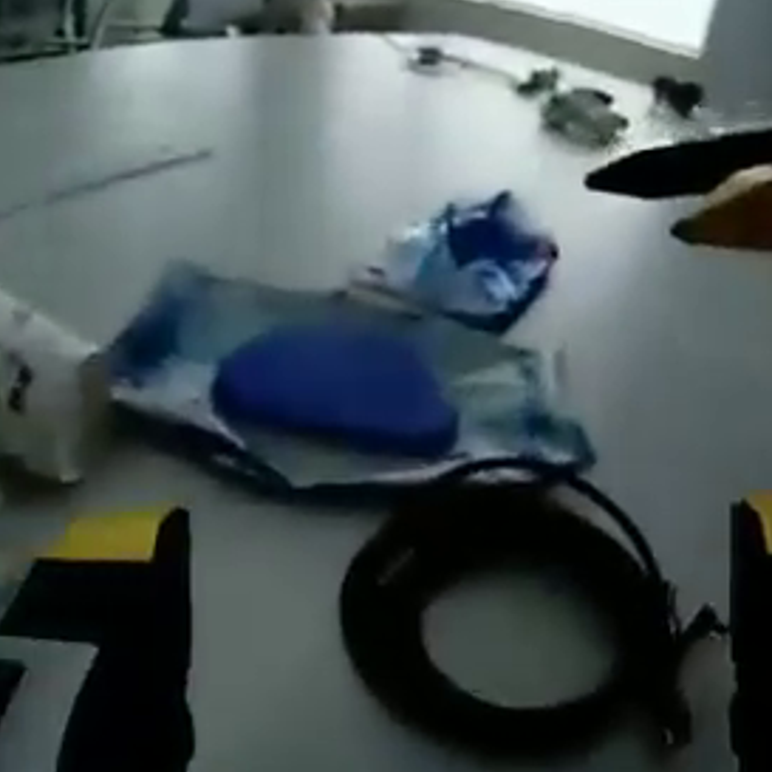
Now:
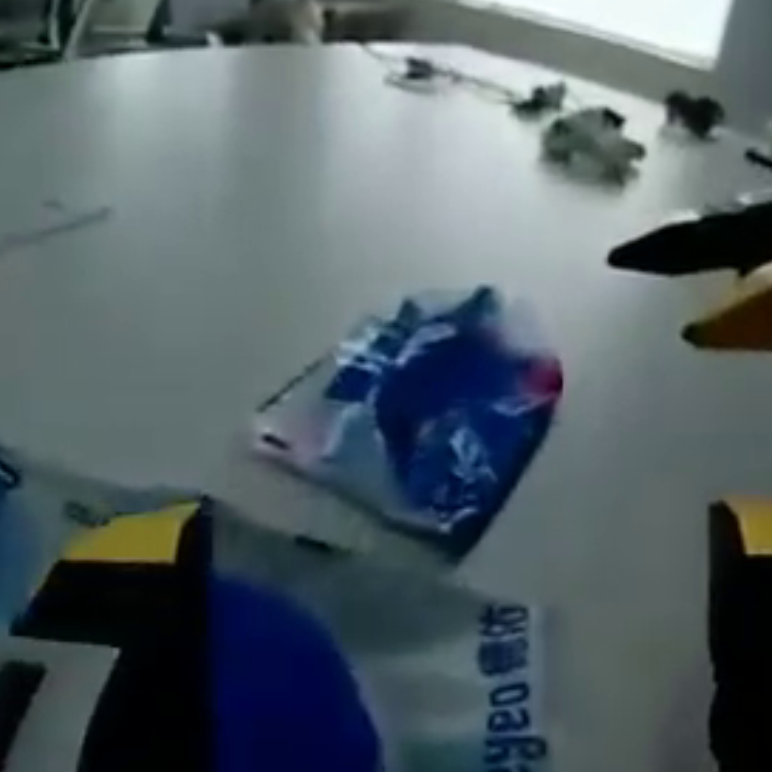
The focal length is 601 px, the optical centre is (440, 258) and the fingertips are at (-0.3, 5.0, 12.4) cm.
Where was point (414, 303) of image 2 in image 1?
[453, 208]
